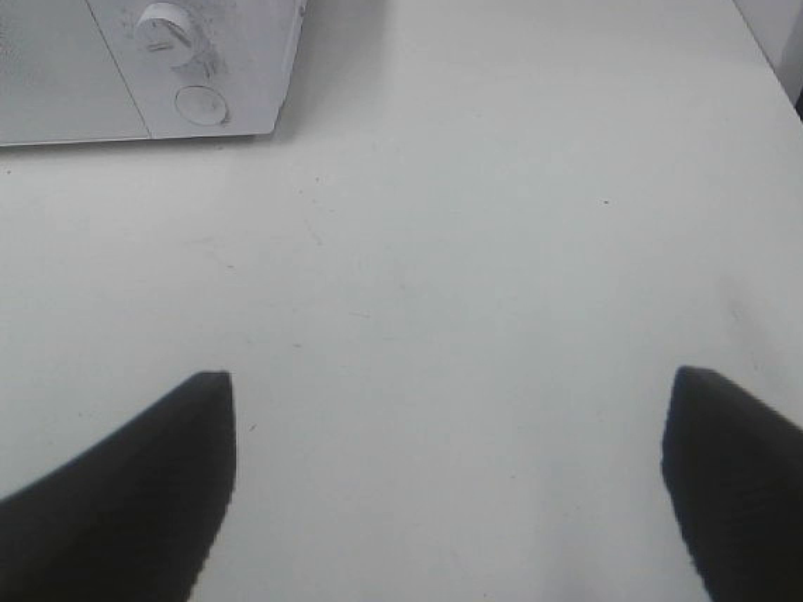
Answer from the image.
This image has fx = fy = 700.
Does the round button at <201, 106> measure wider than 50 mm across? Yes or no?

no

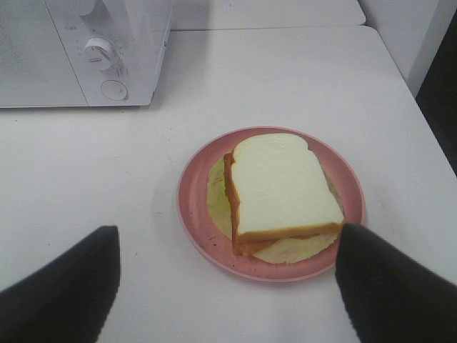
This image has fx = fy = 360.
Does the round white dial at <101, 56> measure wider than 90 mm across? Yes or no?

no

